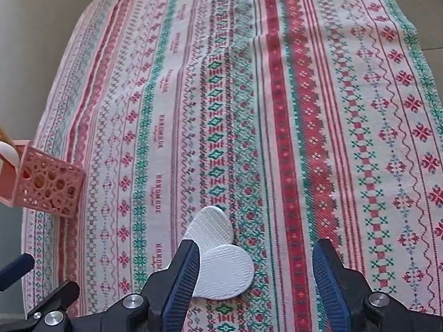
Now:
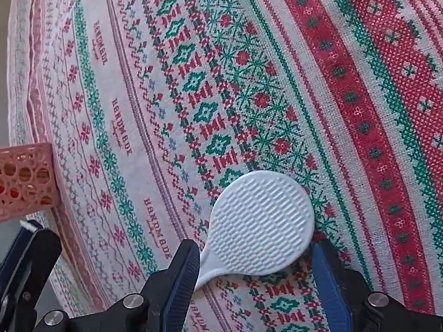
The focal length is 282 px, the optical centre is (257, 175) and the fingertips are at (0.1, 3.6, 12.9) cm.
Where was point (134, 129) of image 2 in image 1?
[167, 200]
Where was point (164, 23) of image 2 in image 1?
[210, 147]
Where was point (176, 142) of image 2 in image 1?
[193, 218]
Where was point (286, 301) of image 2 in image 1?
[228, 326]
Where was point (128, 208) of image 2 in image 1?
[141, 244]
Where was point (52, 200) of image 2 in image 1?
[69, 213]
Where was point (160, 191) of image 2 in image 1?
[171, 242]
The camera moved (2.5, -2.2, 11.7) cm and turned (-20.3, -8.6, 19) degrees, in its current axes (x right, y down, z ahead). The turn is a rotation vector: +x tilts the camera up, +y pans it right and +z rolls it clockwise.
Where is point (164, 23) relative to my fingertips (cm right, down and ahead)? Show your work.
Match in image 1: (210, 147)
Lens distortion: too large to triangulate
Estimated depth ≈ 14.2 cm
Right of the camera ≈ -5.5 cm
Down from the camera ≈ -8.9 cm
From the fingertips = (right, down, depth) - fingertips = (-5.5, -8.9, 14.2) - (0.1, 3.6, 12.9) = (-5.6, -12.5, 1.3) cm
Between the fingers? no
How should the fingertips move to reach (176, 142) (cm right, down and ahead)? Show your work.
Match in image 1: (193, 218)
Lens distortion: small
Without the rotation = (193, 218) rotated by (20.3, 8.6, -19) degrees = (237, 130)
Shift in x = 237 - 176 = 61 px
Pixels from centre = 237 - 257 = -20 px
Depth = (focal length × move right - pixels from centre × move ahead) / shift = (282 × 2.5 - (-20) × 11.7) / 61 = (705 - (-234)) / 61 = 939 / 61 = 15.4 cm
Right of the camera ≈ -4.6 cm
Down from the camera ≈ -1.8 cm
From the fingertips = (right, down, depth) - fingertips = (-4.6, -1.8, 15.4) - (0.1, 3.6, 12.9) = (-4.7, -5.4, 2.5) cm
Between the fingers? no
